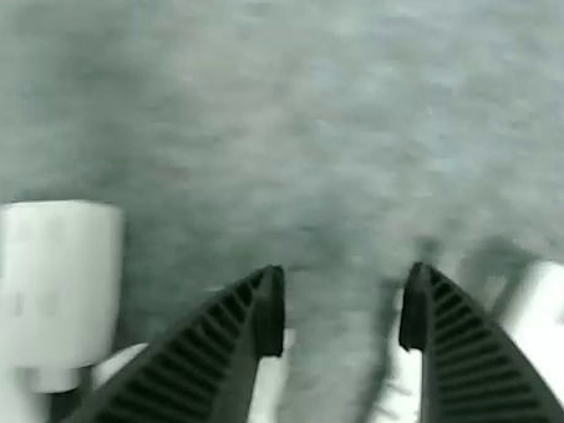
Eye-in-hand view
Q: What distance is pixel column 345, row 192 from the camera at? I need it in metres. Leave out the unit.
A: 0.162
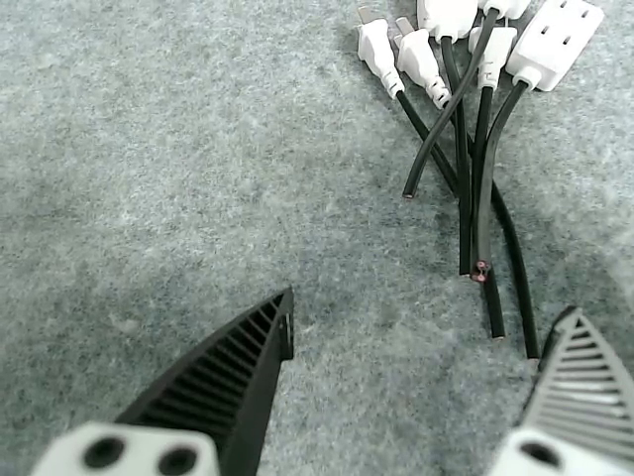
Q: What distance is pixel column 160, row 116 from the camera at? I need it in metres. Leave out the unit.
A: 0.230
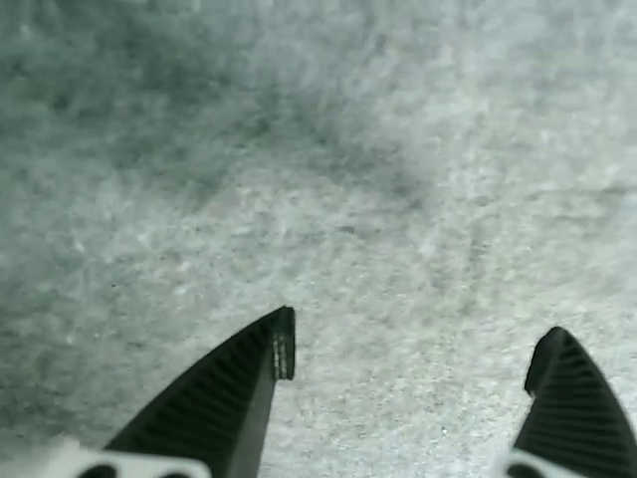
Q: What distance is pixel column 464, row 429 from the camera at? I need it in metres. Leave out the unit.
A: 0.203
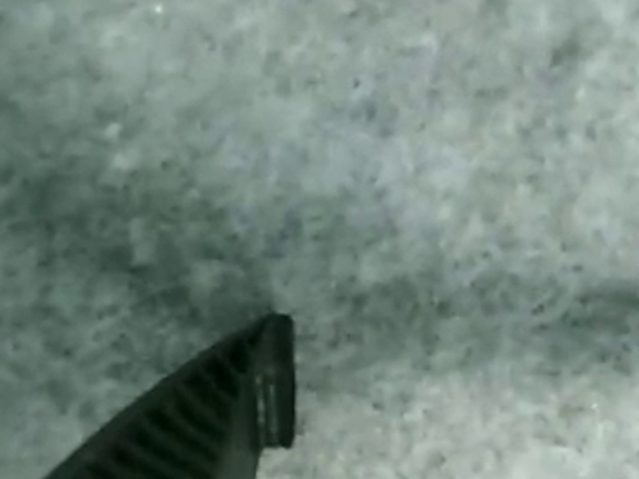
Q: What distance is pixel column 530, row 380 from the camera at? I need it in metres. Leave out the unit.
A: 0.124
